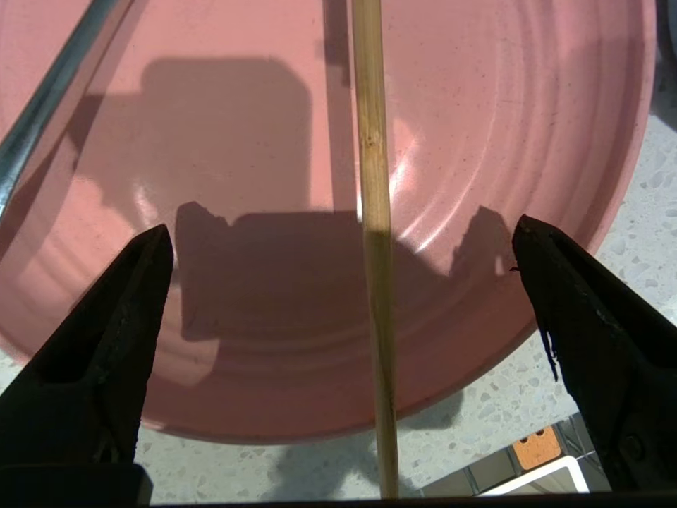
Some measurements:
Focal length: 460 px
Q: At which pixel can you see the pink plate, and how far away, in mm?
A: (258,141), 145 mm
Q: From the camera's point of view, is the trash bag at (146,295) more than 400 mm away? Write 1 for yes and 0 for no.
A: Trash bag not visible.
